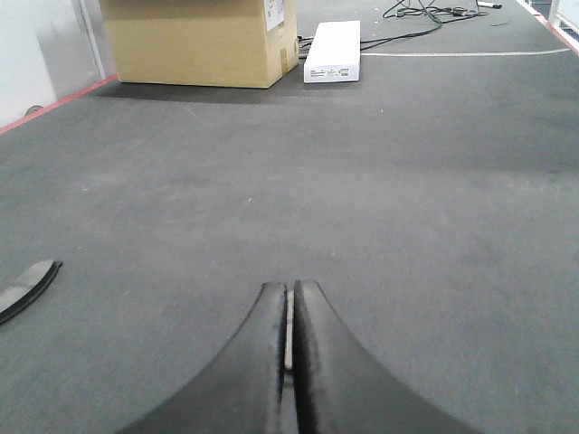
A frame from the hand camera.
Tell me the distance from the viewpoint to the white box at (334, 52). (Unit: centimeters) Estimated at 121.2 cm.
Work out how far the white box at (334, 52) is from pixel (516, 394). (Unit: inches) Roughly 40.1 in in a straight line.
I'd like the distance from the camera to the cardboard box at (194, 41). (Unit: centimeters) About 113.3 cm.
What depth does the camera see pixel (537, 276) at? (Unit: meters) The depth is 0.478 m.
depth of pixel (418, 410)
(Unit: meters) 0.064 m.
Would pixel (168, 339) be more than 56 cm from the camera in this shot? No
